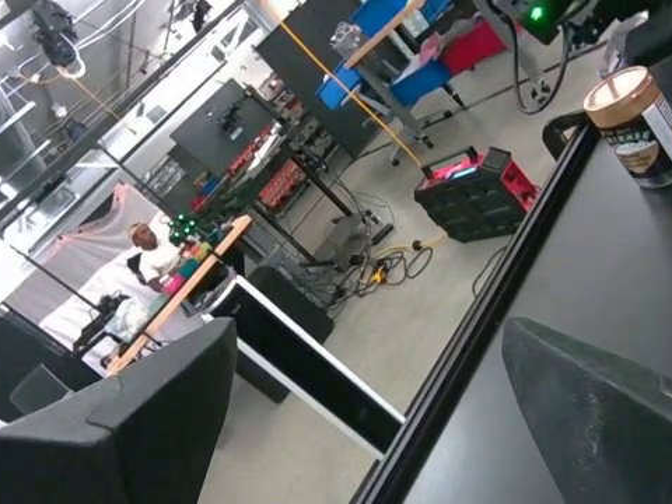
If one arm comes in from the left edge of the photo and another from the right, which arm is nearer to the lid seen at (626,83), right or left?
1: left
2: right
2: right
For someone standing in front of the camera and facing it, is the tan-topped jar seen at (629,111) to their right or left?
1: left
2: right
1: left
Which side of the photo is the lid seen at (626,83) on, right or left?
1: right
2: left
1: right
